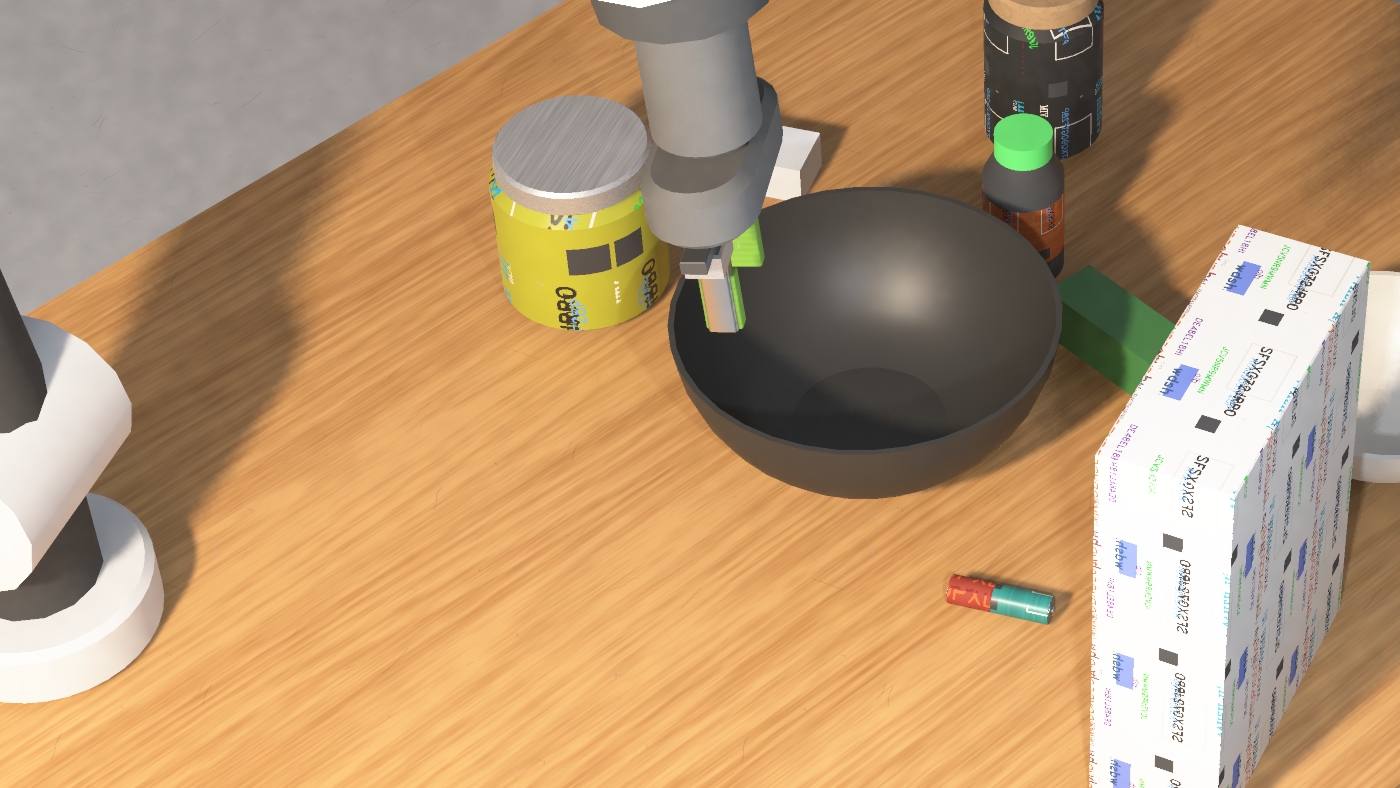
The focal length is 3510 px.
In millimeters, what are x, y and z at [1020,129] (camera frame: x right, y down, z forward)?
(163, -135, 1787)

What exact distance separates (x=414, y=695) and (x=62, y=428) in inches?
8.18

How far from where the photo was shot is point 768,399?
1.77 metres

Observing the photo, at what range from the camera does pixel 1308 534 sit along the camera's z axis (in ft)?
5.08

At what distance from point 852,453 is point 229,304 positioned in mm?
396

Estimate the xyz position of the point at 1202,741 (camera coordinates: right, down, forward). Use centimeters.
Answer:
(21.7, 15.0, 151.7)

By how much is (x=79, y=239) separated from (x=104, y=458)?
1542 mm

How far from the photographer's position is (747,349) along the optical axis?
5.831 ft

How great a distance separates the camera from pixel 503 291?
6.089 ft

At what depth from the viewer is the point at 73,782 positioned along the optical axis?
1.63 m

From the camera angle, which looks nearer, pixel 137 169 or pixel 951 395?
pixel 951 395

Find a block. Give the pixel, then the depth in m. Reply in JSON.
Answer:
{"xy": [1110, 327], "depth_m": 1.761}

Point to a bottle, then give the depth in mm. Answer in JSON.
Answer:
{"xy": [1027, 185], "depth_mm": 1786}

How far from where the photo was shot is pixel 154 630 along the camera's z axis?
1.69 m

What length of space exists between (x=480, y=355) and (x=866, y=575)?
257mm

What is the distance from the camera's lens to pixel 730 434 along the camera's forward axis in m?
1.68

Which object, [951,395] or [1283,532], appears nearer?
[1283,532]

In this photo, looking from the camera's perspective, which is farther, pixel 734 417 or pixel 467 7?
pixel 467 7

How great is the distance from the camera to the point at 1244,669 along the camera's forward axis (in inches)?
59.51
